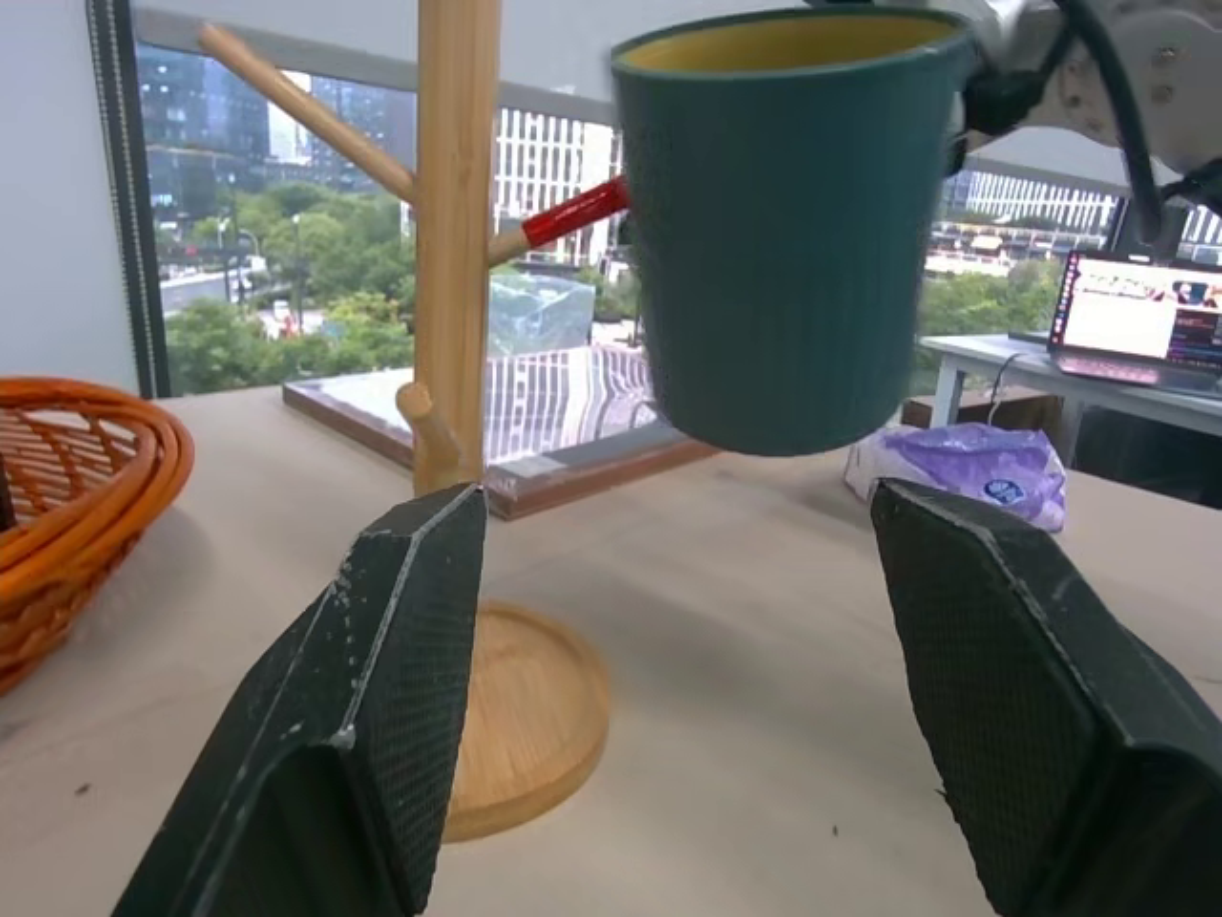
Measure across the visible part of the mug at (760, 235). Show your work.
Actual span ≈ 9.0 cm
Endpoints: (632, 250), (932, 215)
Apparent span = √((932 − 632)² + (250 − 215)²) = 302 px
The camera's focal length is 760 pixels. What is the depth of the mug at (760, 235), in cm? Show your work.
Distance from the camera = focal length × actual span ÷ apparent span = 760 × 9.0 ÷ 302 = 22.6 cm
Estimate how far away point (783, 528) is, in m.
0.476
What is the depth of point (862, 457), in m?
0.524
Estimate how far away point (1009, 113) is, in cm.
26.5
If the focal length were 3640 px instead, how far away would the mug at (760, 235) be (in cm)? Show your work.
Distance from the camera = focal length × actual span ÷ apparent span = 3640 × 9.0 ÷ 302 = 108.5 cm
